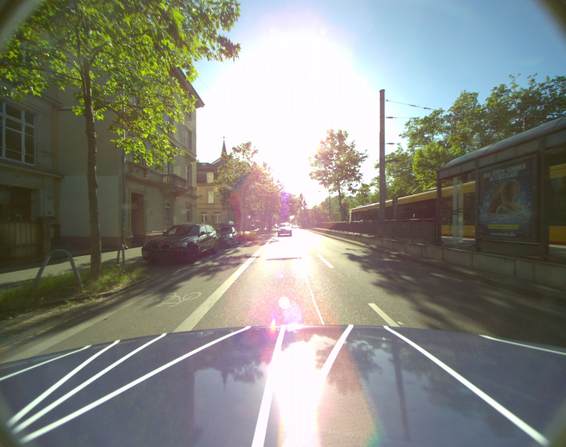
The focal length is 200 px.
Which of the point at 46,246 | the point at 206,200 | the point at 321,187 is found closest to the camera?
the point at 46,246

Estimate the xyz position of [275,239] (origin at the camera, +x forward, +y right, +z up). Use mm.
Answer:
(21868, -973, -1473)

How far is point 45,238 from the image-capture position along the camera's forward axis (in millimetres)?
8089

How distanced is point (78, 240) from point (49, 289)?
10.1 meters

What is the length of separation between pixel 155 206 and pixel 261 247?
335 inches

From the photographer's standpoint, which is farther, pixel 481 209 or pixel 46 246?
pixel 46 246

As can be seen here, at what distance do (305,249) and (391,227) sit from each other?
4.54 m

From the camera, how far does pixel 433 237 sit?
704 centimetres

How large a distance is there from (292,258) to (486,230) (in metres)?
6.20

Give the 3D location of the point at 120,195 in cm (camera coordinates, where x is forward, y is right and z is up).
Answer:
(1167, -962, 177)

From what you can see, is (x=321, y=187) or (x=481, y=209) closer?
(x=481, y=209)

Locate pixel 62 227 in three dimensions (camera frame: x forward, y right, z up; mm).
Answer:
(11654, -13004, -87)

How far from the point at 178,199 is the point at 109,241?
7.18 meters

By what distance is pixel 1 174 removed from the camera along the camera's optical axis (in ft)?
30.7

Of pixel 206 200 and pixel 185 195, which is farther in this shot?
pixel 206 200

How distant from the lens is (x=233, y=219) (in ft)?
122

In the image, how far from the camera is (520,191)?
4.35 meters

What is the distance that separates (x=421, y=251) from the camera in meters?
7.43

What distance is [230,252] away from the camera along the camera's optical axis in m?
12.3

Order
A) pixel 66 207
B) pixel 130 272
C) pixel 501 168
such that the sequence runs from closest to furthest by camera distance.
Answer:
pixel 501 168
pixel 130 272
pixel 66 207

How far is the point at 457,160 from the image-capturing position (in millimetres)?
6353

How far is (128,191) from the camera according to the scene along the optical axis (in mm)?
12286

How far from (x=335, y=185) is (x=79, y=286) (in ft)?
65.6
